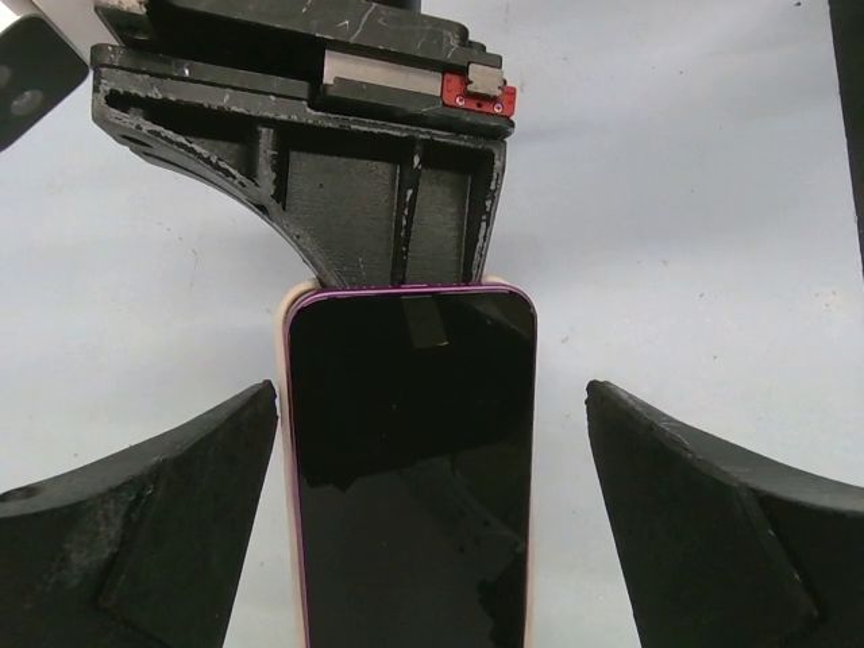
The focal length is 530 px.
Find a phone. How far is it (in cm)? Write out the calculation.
Position in the image: (407, 390)
Edges: (286, 463), (531, 463)
Apparent size = 531 - 286 = 245 px
Real size ≈ 7.2 cm
Depth = focal length * real size / apparent size = 530 * 7.2 / 245 = 15.6 cm
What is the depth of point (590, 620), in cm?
24.1
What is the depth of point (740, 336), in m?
0.25
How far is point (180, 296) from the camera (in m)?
0.37
